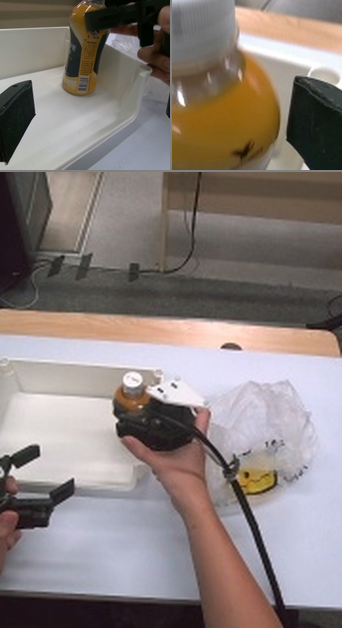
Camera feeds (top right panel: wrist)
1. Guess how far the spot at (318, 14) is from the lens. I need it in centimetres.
180.6 cm.
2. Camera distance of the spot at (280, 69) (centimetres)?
I'd say 19.0 cm.
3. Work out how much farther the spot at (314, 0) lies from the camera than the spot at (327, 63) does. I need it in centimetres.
That's about 160.7 cm.
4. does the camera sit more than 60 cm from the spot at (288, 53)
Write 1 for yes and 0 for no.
0
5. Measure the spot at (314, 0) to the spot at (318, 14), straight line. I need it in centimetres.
~16.4 cm
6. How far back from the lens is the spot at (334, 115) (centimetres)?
Approximately 8.3 cm.
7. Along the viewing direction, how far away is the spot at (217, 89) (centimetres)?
Roughly 6.9 cm.
